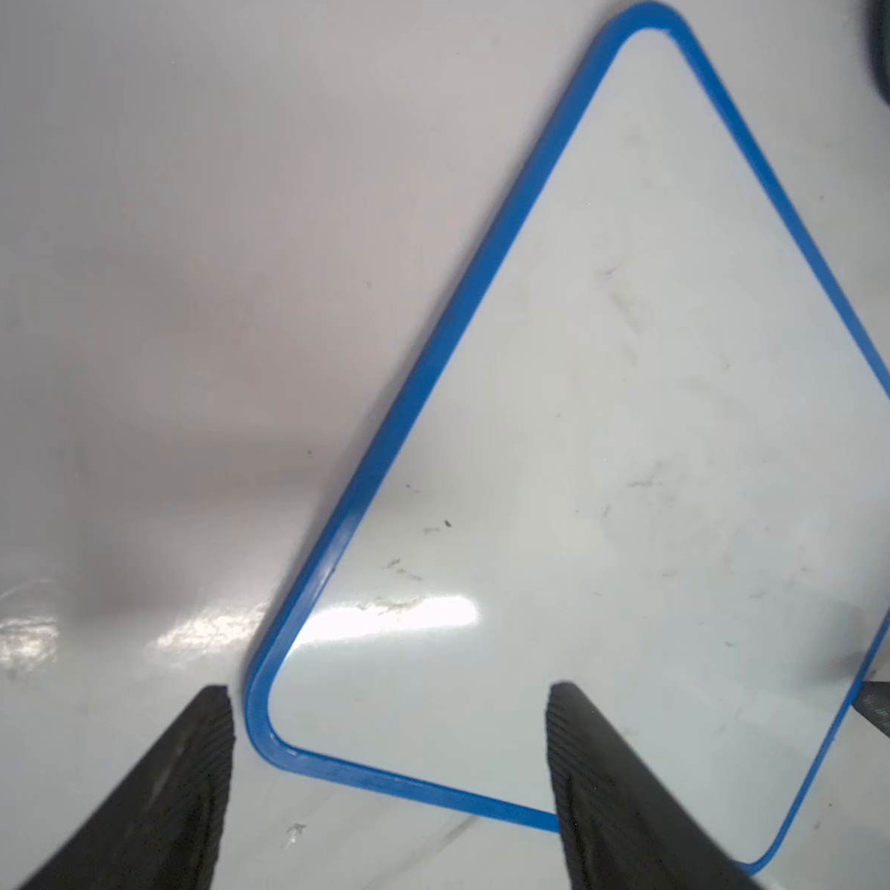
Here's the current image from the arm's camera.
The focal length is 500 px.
In which lateral direction, left or right, does the whiteboard at pixel x=641, y=507 sit relative to the gripper? Return JSON.
Answer: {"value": "right"}
How deep is the whiteboard at pixel x=641, y=507 relative to the fingertips, in the gripper's pointing direction? I need it in centimeters. Return JSON.
Answer: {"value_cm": 7.6}
